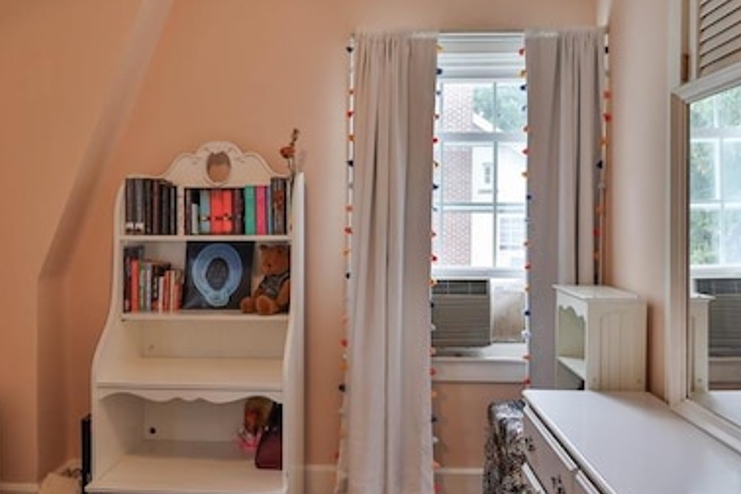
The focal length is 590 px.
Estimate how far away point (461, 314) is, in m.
2.762
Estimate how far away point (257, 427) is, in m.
2.630
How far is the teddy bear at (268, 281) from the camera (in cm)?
265.4
